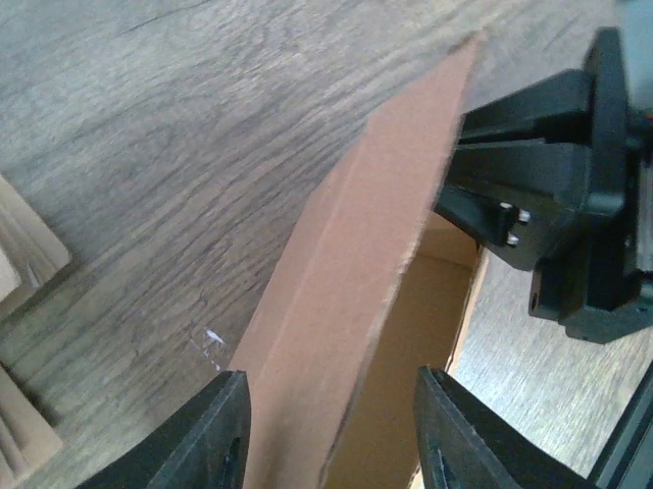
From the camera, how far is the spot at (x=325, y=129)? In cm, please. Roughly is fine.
Around 28 centimeters.
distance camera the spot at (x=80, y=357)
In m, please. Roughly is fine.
Around 0.21 meters.
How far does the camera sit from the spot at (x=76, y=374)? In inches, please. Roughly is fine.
Around 8 inches.
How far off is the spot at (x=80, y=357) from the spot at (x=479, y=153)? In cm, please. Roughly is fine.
Around 22 centimeters.
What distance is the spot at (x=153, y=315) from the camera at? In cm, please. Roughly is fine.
Around 23 centimeters.
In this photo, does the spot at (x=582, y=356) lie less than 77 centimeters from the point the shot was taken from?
Yep.
